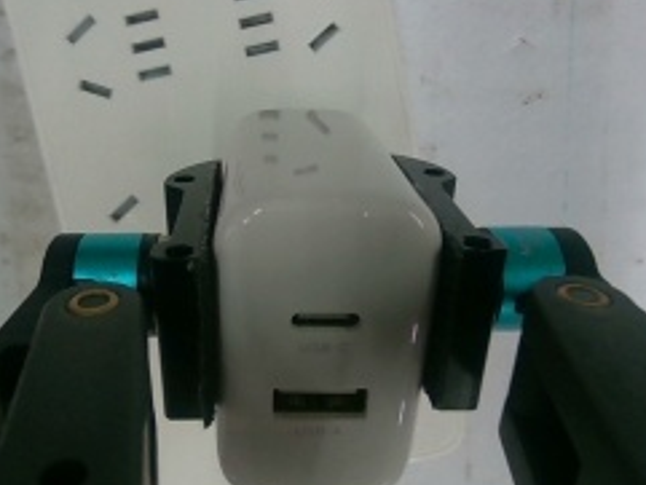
(1) I need to know which is nearer the camera, the spot at <371, 446> or the spot at <599, 154>.
Solution: the spot at <371, 446>
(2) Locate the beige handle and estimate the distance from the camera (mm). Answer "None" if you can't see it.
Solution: None
(3) Do you have the white USB charger in sight? (Y/N)
Solution: Y
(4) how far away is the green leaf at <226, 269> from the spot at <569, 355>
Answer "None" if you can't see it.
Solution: None
